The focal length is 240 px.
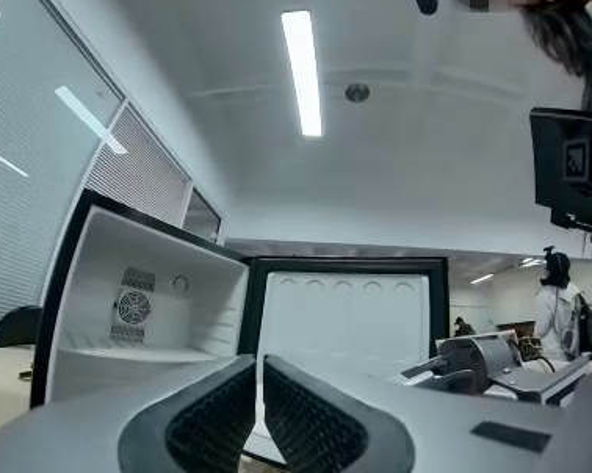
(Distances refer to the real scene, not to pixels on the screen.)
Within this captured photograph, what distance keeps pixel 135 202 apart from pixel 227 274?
1437mm

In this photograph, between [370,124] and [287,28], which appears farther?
[370,124]

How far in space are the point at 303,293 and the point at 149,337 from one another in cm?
40.6

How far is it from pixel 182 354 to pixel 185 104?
241.5cm

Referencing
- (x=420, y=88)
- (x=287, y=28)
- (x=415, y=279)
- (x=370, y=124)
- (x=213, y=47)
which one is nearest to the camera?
(x=415, y=279)

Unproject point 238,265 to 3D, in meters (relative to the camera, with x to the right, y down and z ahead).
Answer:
(-0.132, 0.068, 0.537)

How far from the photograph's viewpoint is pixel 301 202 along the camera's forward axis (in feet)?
10.331

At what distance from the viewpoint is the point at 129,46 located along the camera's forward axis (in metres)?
1.198

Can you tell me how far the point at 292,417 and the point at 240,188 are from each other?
342.5cm

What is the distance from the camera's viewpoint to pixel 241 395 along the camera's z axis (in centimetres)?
8.9

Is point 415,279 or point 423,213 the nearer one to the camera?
point 415,279

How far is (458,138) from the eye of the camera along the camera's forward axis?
8.989 feet

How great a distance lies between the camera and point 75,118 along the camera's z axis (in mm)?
921

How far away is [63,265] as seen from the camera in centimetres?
24.1

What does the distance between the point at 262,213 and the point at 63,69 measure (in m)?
2.598

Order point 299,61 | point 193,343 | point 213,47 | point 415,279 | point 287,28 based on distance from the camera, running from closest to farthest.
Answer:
point 415,279, point 193,343, point 287,28, point 299,61, point 213,47

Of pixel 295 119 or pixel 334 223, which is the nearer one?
pixel 295 119

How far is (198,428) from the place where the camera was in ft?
0.201

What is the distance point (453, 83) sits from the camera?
2217 millimetres

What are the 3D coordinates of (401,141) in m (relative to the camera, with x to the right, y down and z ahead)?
(1.414, -1.232, 2.936)

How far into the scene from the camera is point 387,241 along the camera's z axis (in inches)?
113.00

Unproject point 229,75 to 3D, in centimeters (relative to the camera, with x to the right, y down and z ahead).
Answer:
(-66.9, -175.2, 219.6)

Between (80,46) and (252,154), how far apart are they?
97.17 inches
